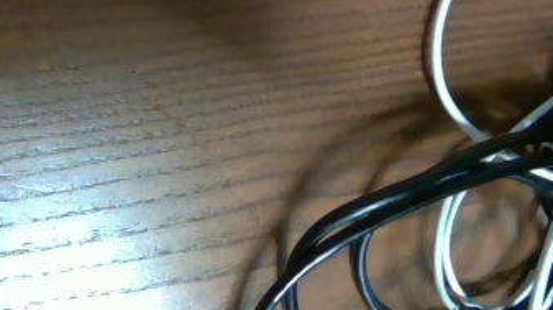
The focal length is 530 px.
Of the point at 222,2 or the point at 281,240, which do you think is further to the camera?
the point at 281,240

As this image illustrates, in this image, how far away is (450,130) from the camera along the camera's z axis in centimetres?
19.4

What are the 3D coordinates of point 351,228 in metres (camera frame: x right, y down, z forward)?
(0.022, 0.022, 0.168)

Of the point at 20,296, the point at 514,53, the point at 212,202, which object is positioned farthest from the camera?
the point at 514,53

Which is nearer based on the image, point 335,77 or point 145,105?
point 145,105

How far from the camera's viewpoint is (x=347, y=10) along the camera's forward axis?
159mm

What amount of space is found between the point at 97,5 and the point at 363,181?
10.2 cm

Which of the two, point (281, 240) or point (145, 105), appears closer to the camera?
point (145, 105)

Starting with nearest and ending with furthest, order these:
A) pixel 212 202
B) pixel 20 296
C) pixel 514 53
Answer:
pixel 20 296 < pixel 212 202 < pixel 514 53

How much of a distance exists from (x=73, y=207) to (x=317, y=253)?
74 mm

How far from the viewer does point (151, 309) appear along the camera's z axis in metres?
0.157

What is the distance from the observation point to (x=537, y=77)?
0.206 metres

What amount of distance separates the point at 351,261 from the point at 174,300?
0.062m

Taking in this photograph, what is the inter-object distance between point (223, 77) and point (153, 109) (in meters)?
0.022

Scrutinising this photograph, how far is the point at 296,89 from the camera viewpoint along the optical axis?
0.159m

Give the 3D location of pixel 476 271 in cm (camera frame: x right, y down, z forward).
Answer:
(7.7, 4.6, 22.3)

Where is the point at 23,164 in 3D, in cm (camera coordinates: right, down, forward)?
(-6.4, 0.3, 12.7)

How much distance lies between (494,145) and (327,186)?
0.054 meters

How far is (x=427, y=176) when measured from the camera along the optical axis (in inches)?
6.76

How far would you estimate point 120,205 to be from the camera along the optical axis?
14.3 centimetres

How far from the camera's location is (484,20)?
0.186 metres

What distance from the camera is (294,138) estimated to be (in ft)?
0.538
